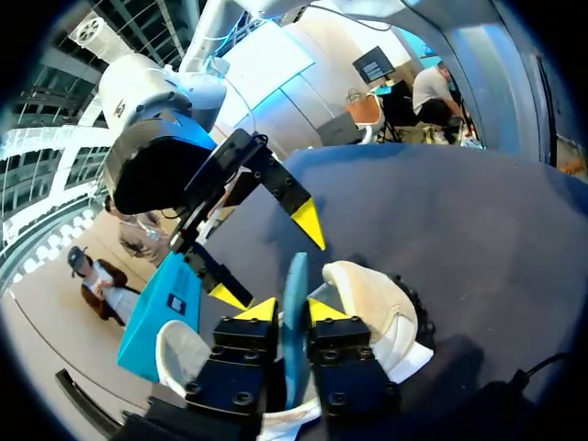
Estimate how far the surface at (x=227, y=118) lies from the surface at (x=270, y=221) in the physical scene. A rough figure will do. 1.66 m
Work out how far the surface at (x=167, y=123) is from the camera's viewpoint. A rough figure will do. 0.10 m
What's the distance to the surface at (x=199, y=237) from the camera position? A rough figure will do. 1.53 m
